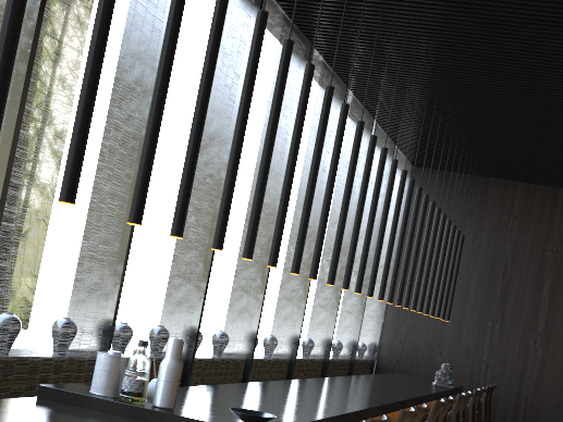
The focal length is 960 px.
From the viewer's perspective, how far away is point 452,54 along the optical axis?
894cm

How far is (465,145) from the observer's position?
12.9 m

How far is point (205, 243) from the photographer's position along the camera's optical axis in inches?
317

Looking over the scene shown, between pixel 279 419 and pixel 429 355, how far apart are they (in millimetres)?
9524

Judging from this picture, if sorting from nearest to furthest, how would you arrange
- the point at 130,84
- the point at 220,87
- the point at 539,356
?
the point at 130,84, the point at 220,87, the point at 539,356

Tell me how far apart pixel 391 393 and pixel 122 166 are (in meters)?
4.26

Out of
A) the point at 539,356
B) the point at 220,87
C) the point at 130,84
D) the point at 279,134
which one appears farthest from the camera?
the point at 539,356

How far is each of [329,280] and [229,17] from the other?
225 cm

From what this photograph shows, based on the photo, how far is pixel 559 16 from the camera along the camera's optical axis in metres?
7.45

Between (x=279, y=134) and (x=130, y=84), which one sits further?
(x=279, y=134)

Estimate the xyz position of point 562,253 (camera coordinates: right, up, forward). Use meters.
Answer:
(4.29, -0.65, 14.43)

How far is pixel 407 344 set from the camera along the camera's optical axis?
14.9m

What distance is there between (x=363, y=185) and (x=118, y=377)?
342cm

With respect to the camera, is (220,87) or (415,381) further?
(415,381)

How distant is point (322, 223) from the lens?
6747mm

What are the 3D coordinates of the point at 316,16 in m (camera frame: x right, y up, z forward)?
(0.32, 1.72, 8.71)

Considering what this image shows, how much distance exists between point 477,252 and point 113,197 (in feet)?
30.8

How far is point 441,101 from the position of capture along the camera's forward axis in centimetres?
1079

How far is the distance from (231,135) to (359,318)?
6125 millimetres

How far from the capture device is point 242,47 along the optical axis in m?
8.13

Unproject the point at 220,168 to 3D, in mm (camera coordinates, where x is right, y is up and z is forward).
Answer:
(-499, 351, 8102)

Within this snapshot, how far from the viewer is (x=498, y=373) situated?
47.4 ft

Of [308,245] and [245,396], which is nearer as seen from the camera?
[245,396]
